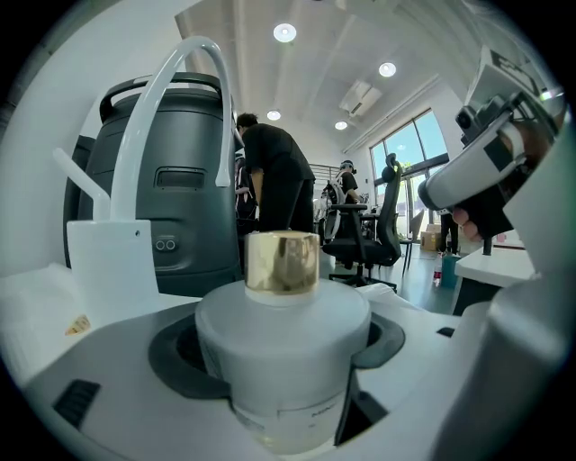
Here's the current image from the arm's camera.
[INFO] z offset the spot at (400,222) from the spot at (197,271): 3.74 metres
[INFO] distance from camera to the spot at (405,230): 3.85 metres
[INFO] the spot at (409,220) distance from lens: 3.73 metres
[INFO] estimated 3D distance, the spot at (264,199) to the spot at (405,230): 5.22 metres
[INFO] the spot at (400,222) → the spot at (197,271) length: 5.73 metres
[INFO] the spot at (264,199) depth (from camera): 0.91 metres
